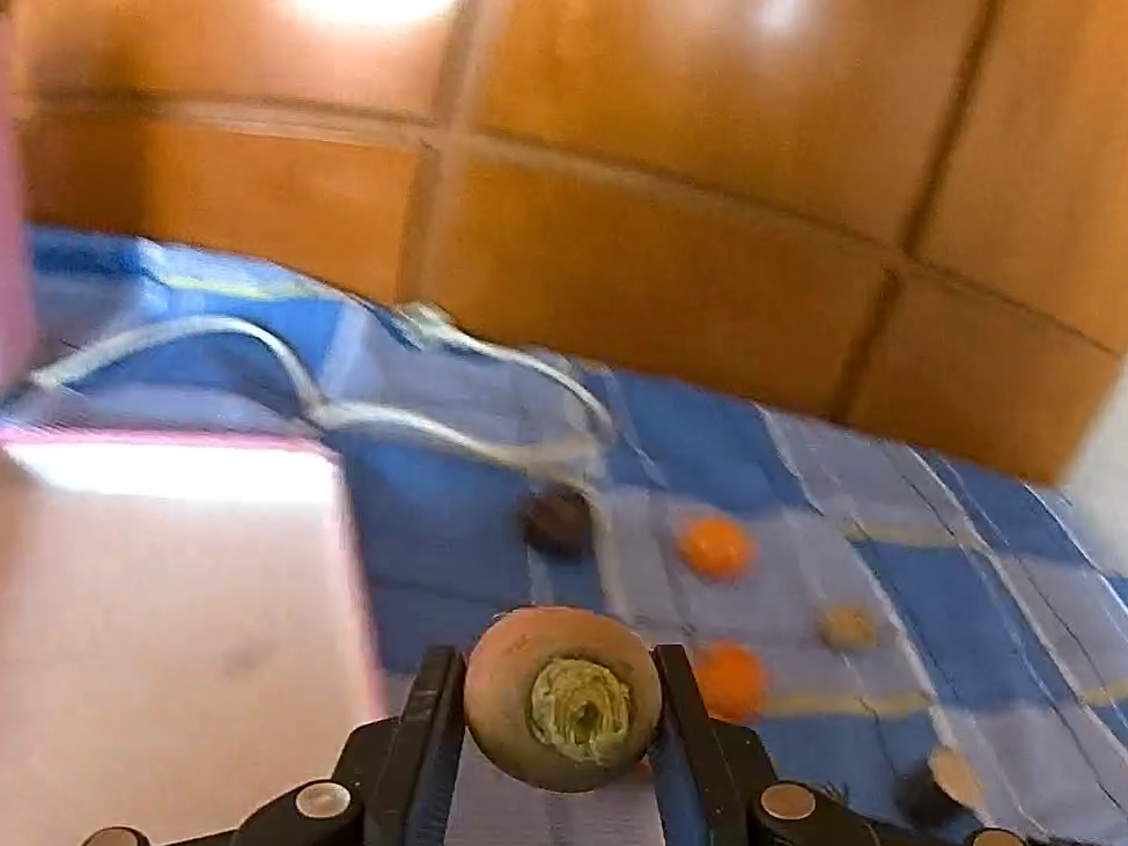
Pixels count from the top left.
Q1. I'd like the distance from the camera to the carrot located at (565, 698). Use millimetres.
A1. 95mm

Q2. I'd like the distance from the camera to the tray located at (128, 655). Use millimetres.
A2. 234mm

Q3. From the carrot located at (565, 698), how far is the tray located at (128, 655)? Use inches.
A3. 8.6in

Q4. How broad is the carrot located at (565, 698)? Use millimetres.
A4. 29mm

